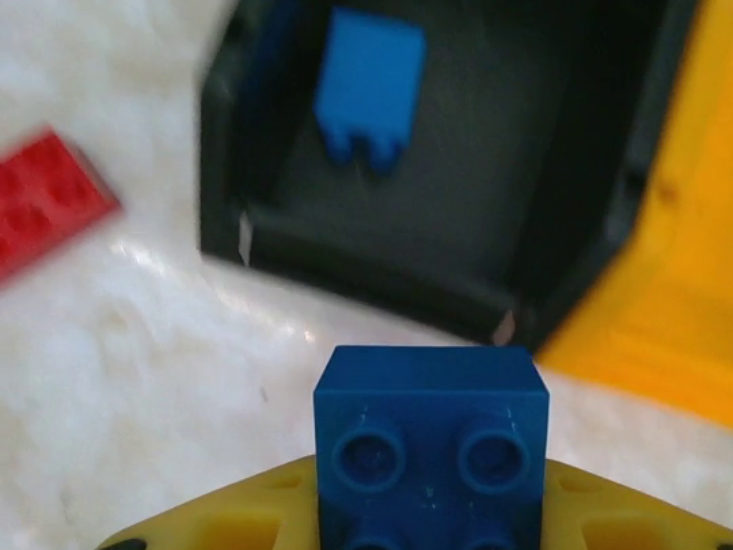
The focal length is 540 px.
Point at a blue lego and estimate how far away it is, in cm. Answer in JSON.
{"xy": [430, 470], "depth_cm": 7.2}
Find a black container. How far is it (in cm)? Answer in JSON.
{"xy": [380, 269], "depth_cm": 17.2}
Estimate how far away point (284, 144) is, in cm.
19.6
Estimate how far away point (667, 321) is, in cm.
22.7
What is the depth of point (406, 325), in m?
0.215
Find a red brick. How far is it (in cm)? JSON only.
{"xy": [49, 201], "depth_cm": 18.1}
